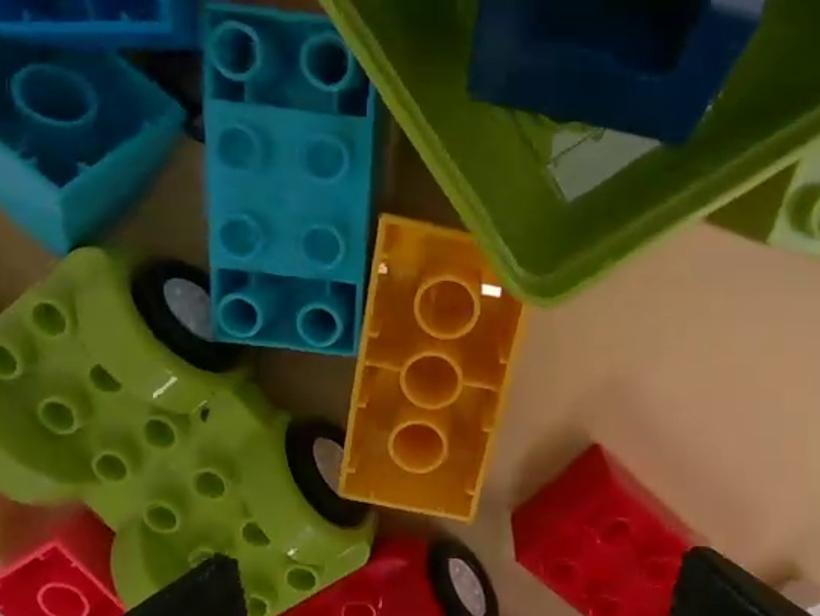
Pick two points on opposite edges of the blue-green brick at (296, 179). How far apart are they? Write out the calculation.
Physical size ≈ 3.3 cm
Endpoints: (206, 181), (374, 178)
Size in pixels = √((374 - 206)² + (181 - 178)²) = 168 px
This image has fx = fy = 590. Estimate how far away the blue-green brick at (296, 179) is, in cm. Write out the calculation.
Depth = focal length · physical size / size in pixels = 590 · 3.3 / 168 = 11.6 cm
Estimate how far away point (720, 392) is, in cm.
15.3
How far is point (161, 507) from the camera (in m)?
0.146
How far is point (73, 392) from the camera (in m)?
0.133
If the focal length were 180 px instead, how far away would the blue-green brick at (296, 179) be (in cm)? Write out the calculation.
Depth = focal length · physical size / size in pixels = 180 · 3.3 / 168 = 3.5 cm
